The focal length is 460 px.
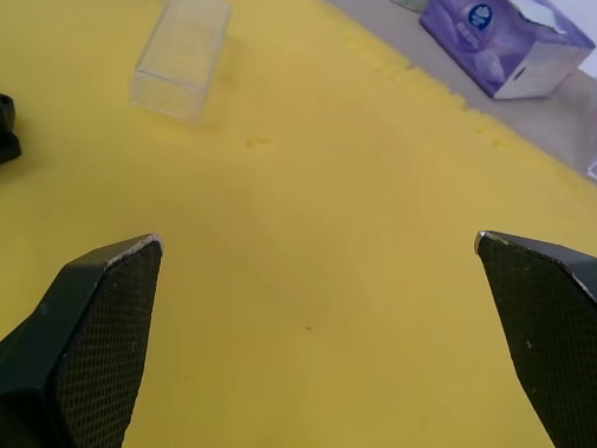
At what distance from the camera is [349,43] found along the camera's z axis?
0.354 metres

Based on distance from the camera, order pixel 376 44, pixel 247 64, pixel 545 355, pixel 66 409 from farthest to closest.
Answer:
1. pixel 376 44
2. pixel 247 64
3. pixel 545 355
4. pixel 66 409

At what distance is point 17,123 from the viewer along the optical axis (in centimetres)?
19.5

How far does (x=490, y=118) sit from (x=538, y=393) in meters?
0.305

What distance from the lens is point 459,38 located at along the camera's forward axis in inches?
16.91

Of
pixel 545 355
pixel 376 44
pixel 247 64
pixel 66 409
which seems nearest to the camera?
pixel 66 409

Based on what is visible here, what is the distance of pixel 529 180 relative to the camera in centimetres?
31.7

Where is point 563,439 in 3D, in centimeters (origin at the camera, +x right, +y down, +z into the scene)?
(4.2, 3.4, 7.7)

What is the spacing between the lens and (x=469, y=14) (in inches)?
16.46

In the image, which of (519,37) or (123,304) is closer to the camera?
(123,304)

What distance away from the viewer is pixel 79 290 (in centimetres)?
6.7

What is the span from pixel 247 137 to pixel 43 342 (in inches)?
7.58

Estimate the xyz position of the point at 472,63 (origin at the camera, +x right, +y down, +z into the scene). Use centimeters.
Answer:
(15.6, -14.4, 42.2)

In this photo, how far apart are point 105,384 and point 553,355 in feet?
0.233

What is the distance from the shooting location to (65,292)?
67 mm

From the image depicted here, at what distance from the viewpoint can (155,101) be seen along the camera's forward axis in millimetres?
232

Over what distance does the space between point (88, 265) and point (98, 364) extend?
16 millimetres

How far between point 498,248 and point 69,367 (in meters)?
0.079

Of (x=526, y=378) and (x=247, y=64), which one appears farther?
(x=247, y=64)

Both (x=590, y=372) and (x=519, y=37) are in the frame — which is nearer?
(x=590, y=372)

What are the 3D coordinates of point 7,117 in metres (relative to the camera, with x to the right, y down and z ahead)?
(-0.112, -0.041, 0.173)

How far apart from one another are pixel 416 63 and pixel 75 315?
396 mm

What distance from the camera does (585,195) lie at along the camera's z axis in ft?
1.082
